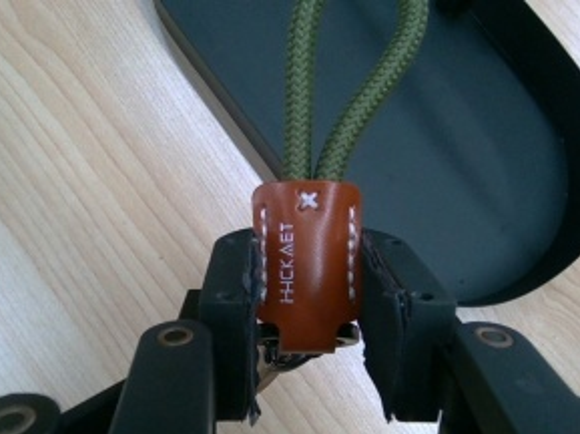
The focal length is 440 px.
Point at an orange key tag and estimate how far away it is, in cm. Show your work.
Position in the image: (308, 215)
Opposite edges: (307, 181), (307, 352)
Size in pixels = 352 - 181 = 171 px
True size ≈ 3.6 cm
Depth = focal length · true size / size in pixels = 440 · 3.6 / 171 = 9.3 cm
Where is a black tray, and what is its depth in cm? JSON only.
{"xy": [482, 171], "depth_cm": 23.9}
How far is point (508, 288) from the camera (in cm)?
22.6
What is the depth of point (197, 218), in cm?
22.9
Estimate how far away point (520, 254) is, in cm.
23.3
